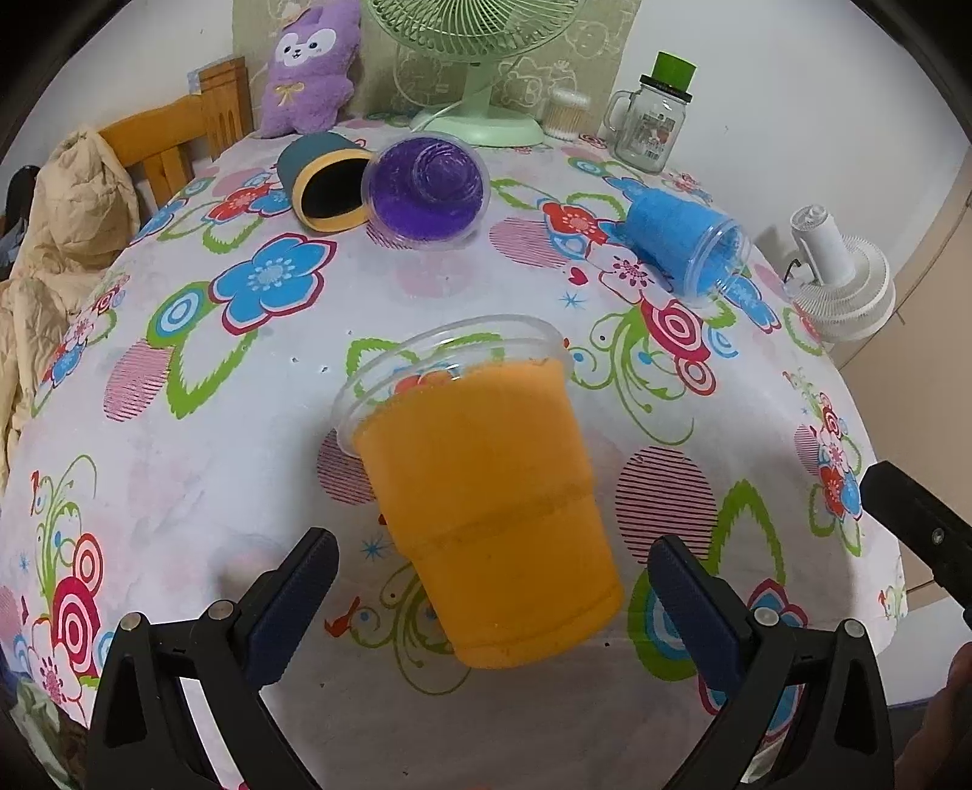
Going straight from the table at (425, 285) to the orange cup at (486, 504) covers 6.1 in.
In this photo, of the table and the orange cup, the more distant one is the table.
To fit around the orange cup, the fingers should spread 2.2 in.
